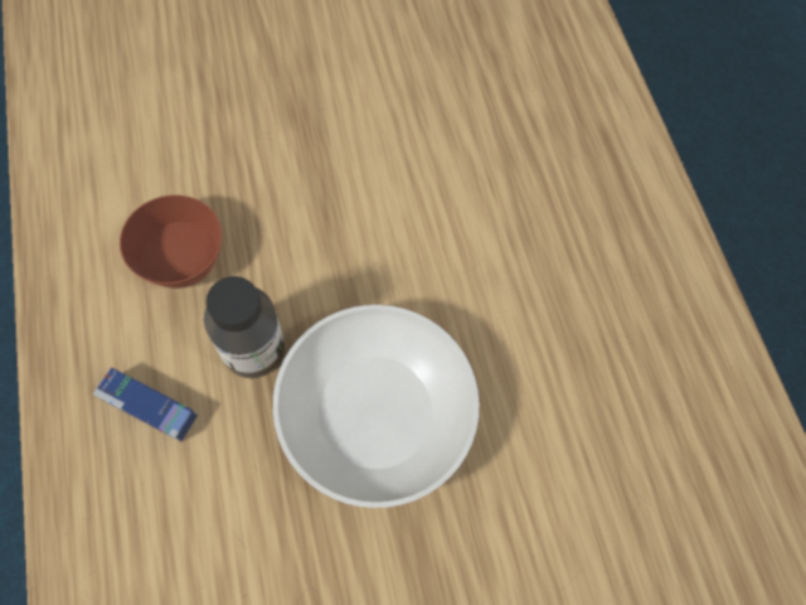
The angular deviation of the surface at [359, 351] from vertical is 57 degrees.
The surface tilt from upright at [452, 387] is 45 degrees.
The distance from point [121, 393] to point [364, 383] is 15.6cm.
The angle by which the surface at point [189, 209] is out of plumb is 17 degrees.
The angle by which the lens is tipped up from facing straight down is 22 degrees.
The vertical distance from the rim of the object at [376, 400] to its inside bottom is 2.9cm.
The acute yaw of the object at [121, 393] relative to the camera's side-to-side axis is 26 degrees.
